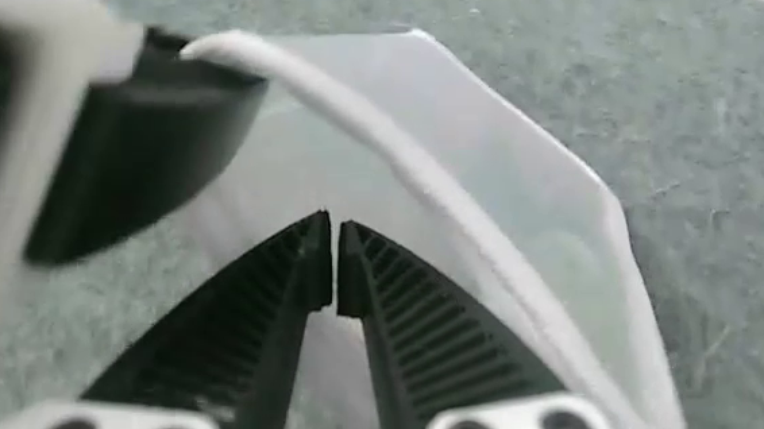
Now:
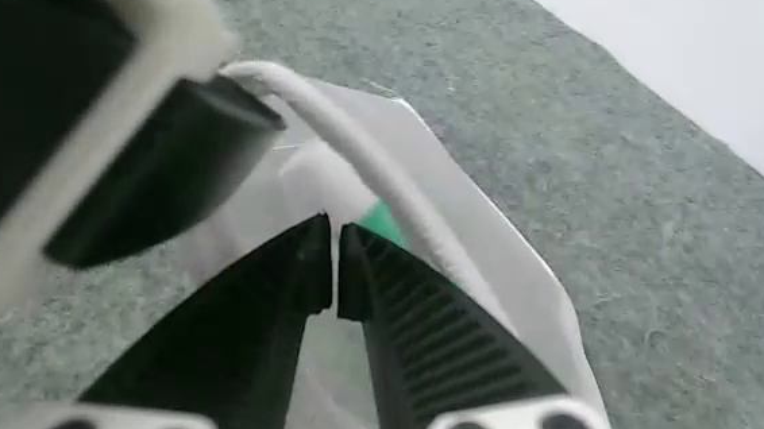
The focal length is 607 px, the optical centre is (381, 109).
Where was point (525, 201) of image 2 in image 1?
[566, 109]
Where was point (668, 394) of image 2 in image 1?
[740, 270]
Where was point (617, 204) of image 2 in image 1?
[663, 91]
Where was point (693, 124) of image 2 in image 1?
out of view
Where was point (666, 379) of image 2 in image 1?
[736, 256]
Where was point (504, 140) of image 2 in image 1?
[535, 52]
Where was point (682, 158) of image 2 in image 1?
[727, 29]
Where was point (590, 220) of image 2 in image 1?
[636, 113]
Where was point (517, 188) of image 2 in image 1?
[556, 97]
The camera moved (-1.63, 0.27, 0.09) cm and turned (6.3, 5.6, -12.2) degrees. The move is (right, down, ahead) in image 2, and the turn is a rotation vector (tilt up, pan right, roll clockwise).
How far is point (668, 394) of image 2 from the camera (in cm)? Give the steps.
In image 1: (740, 270)
Lens distortion: small
With the camera's turn undone = (740, 270) rotated by (-6.3, -5.6, 12.2) degrees = (629, 400)
Shift in x = 629 - 668 = -39 px
Pixels from centre = 629 - 381 = 248 px
Depth = (focal length * move right - pixels from centre * move ahead) / shift = (607 * (-1.63) - 248 * 0.09) / (-39) = (-989.41 - 22.32) / (-39) = -1011.73 / (-39) = 25.9 cm
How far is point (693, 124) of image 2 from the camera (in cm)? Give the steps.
In image 1: out of view, so can't triangulate
Depth by eye ≈ 37.5 cm
